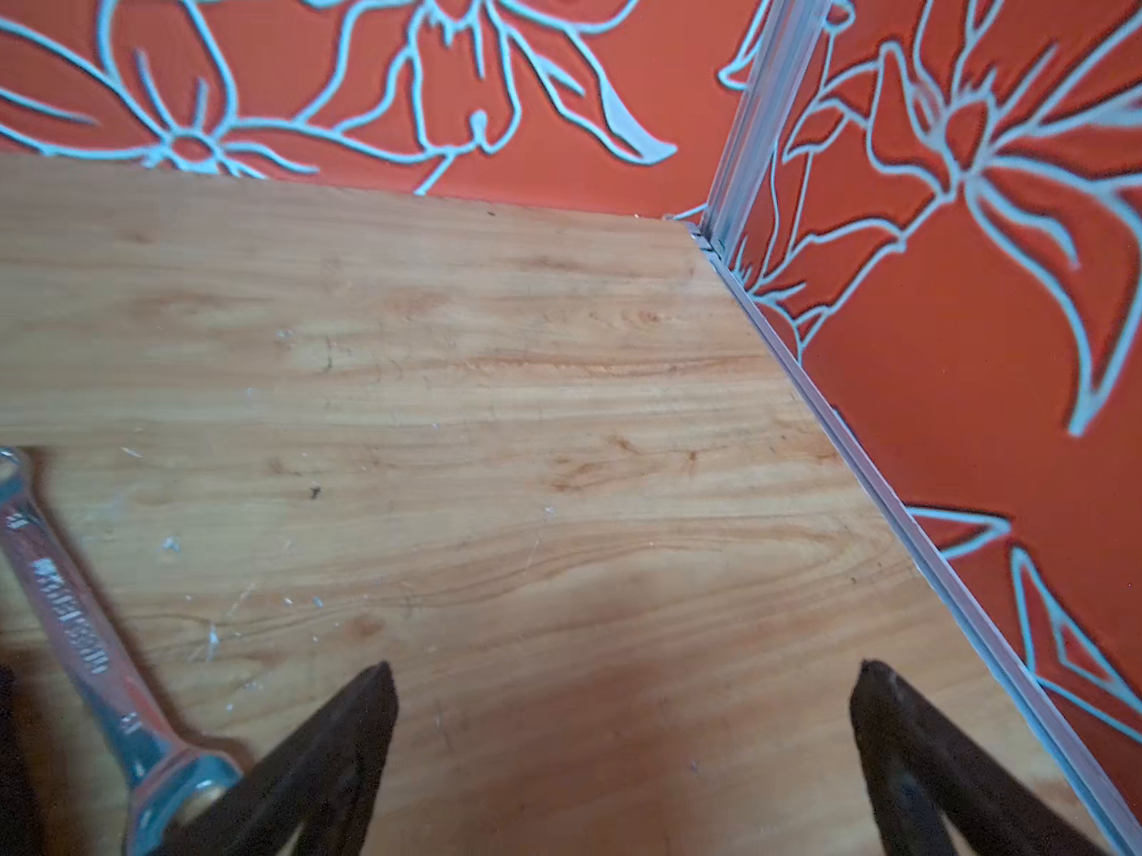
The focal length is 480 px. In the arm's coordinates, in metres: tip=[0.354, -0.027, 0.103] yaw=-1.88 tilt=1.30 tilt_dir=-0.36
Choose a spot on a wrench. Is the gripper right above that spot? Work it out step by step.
Wrench: at (66, 608)
Going straight down, the gripper lands at: (565, 798)
Gap right in the picture ≈ -0.165 m
Gap up in the picture ≈ 0.041 m
Picture right, in the arm's axes = (cos(yaw), sin(yaw)) = (cos(-1.88), sin(-1.88)) = (-0.304, -0.953)
Picture up, in the arm's axes = (-sin(yaw), cos(yaw)) = (0.953, -0.304)
Move = gap right × picture right + gap up × picture up = -0.165 × (-0.304, -0.953) + 0.041 × (0.953, -0.304) = (0.089, 0.145) m
Goal = tip + move = (0.354, -0.027) + (0.089, 0.145) = (0.443, 0.118) m
Distance to move = √(0.089² + 0.145²) = 0.170 m
Lined up (within 0.02 m)? 0.170 ≥ 0.02, so no
